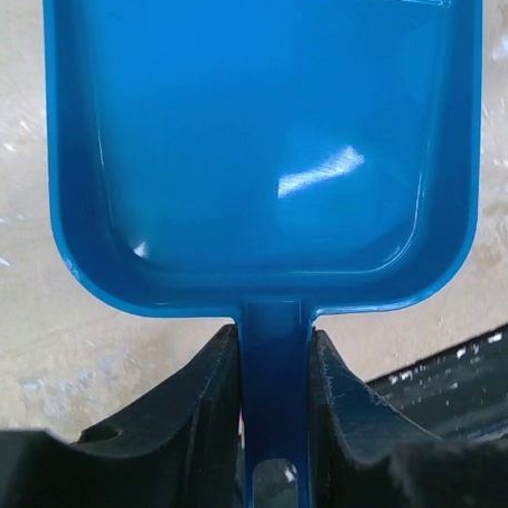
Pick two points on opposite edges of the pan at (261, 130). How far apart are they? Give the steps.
True size ≈ 11.2 cm
Edges: (59, 252), (468, 252)
Apparent size = 468 − 59 = 409 px
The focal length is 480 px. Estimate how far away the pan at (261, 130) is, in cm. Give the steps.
Distance from the camera = focal length × true size ÷ apparent size = 480 × 11.2 ÷ 409 = 13.1 cm
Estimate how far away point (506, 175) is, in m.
0.238
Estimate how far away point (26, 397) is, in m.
0.249
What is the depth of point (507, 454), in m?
0.032
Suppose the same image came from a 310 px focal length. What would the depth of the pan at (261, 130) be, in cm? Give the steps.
Distance from the camera = focal length × true size ÷ apparent size = 310 × 11.2 ÷ 409 = 8.5 cm
